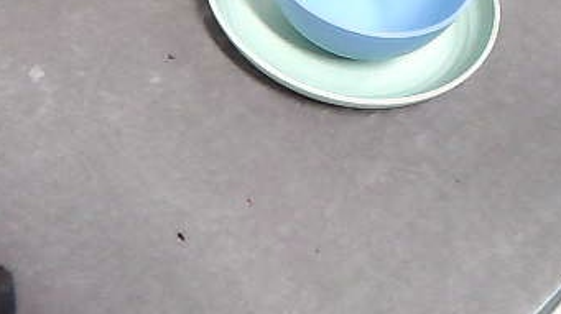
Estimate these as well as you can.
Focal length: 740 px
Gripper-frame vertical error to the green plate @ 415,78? Down by 8.3 centimeters.
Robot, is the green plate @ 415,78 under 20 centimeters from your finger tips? No.
